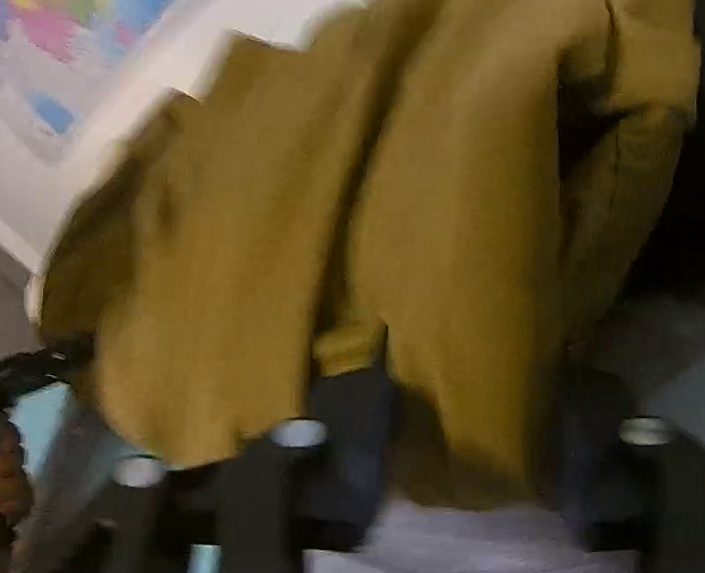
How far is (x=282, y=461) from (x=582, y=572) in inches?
3.44

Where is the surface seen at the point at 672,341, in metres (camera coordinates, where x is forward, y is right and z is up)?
(0.125, 0.082, -0.017)

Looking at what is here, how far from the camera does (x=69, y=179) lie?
909 mm

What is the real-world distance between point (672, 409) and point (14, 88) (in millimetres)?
964

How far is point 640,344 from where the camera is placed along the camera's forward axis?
13.2 cm

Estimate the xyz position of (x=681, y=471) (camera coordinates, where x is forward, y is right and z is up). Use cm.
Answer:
(6.4, 4.4, -2.8)

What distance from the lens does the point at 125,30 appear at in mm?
513

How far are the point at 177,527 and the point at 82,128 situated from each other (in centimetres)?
80.8

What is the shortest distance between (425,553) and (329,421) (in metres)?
0.087

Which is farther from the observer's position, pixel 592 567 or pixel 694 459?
pixel 592 567

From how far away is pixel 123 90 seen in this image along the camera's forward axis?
1.992 feet

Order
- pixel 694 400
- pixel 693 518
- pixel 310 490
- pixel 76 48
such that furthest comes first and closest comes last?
pixel 76 48
pixel 694 400
pixel 310 490
pixel 693 518

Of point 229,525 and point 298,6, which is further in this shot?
point 298,6

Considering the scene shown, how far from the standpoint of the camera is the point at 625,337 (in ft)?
0.450

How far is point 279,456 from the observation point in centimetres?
8.0

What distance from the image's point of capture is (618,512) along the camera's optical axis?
6.5 cm

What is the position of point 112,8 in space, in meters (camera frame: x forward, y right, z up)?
(0.492, -0.273, 0.278)

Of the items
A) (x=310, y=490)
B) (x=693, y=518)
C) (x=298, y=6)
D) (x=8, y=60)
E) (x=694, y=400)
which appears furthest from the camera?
(x=8, y=60)

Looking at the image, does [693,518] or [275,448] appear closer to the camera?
[693,518]

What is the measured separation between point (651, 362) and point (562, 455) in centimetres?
6.9

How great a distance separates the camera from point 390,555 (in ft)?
0.509

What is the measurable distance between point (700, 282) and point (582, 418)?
0.075 metres

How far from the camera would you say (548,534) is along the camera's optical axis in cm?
12.8
